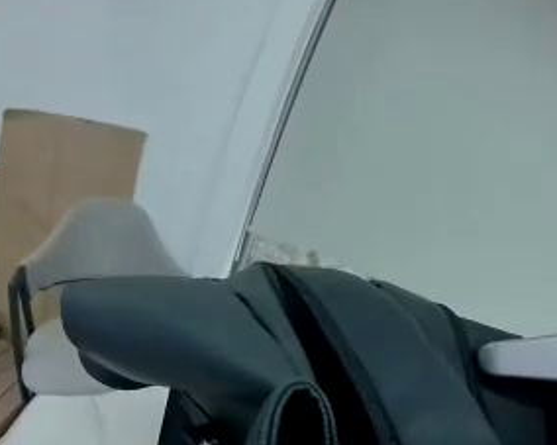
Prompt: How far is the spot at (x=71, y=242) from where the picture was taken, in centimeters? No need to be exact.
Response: 83 cm

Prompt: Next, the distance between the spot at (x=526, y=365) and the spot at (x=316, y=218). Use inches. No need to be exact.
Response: 41 in

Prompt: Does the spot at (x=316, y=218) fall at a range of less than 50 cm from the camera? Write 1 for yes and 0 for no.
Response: 0

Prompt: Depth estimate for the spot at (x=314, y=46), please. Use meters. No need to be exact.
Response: 1.10 m

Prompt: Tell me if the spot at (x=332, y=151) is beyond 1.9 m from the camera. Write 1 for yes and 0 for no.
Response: 0

